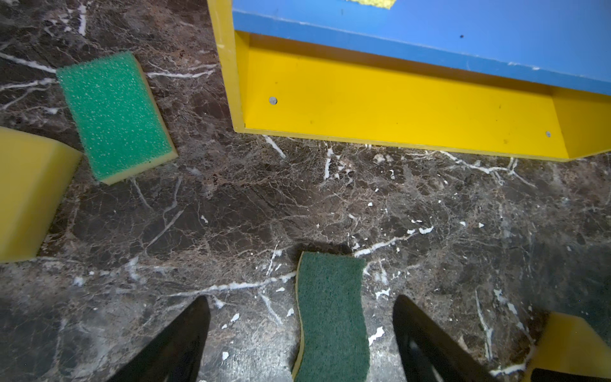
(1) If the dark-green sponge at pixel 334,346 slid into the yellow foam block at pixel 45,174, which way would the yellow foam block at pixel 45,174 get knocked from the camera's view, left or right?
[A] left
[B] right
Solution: A
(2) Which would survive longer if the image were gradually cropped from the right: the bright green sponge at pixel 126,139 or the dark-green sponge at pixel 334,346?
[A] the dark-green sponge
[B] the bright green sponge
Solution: B
